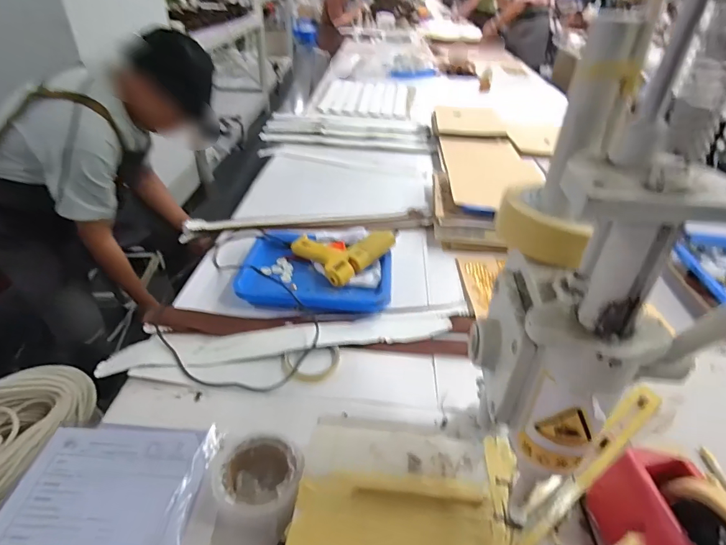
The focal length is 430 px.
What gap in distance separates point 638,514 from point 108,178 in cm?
114.4

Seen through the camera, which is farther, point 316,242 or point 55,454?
point 316,242

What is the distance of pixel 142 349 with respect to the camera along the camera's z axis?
25.93 inches

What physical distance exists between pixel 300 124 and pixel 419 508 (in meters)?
1.372

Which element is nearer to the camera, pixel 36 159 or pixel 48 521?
pixel 48 521

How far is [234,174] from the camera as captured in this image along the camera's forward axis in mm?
2380

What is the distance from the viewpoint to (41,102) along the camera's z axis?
954mm

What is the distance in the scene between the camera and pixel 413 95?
77.80 inches

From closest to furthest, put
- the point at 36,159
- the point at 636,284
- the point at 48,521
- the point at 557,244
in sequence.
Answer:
the point at 636,284
the point at 557,244
the point at 48,521
the point at 36,159

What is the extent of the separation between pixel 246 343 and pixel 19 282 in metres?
0.823

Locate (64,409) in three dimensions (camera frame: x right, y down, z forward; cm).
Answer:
(-57.6, 26.5, 82.0)

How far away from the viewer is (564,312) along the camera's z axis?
0.287m

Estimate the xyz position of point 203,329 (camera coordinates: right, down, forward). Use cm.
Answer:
(-27.3, 9.8, 73.1)

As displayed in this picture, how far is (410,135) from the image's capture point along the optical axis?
4.909ft

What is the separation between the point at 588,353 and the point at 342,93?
1857 millimetres

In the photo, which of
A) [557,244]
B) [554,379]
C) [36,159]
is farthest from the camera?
[36,159]

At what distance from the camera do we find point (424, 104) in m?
1.914

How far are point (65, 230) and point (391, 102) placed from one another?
1329mm

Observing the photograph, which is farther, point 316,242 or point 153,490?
point 316,242

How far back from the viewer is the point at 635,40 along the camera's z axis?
284mm

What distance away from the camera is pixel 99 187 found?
1.012 metres

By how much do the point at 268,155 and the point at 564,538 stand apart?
1.266 meters

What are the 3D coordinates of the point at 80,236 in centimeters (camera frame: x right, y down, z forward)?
(-71.9, -9.2, 108.3)
